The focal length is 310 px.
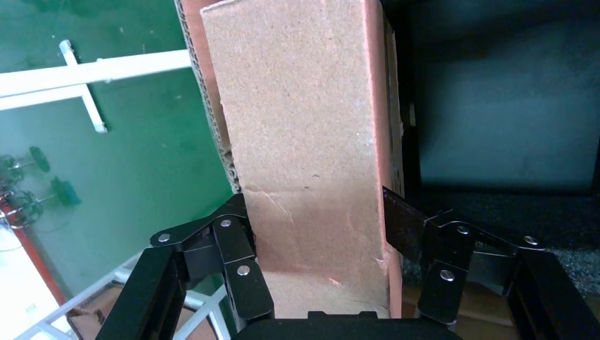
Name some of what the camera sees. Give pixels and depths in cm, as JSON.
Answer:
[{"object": "small cardboard box", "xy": [304, 134], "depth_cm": 11.4}]

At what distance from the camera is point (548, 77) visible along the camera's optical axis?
0.264 m

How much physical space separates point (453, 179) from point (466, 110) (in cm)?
8.3

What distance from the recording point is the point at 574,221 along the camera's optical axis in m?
0.271

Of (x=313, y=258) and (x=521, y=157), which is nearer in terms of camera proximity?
(x=313, y=258)

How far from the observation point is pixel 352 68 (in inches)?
4.05

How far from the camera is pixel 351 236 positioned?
4.89 inches

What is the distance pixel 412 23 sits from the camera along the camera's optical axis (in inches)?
11.37

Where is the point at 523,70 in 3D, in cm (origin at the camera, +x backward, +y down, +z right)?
(-26.9, -9.1, 19.7)

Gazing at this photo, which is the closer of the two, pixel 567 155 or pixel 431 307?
pixel 431 307

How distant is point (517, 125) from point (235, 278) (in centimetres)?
31.3

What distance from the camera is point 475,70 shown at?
0.941 ft

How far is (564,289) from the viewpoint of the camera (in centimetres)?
8.9

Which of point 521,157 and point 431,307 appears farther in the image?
point 521,157

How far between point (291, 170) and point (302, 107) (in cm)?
2.5

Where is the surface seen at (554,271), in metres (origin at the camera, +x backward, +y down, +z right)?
(-0.095, 0.030, 0.079)

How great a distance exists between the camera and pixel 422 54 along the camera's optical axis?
0.981ft
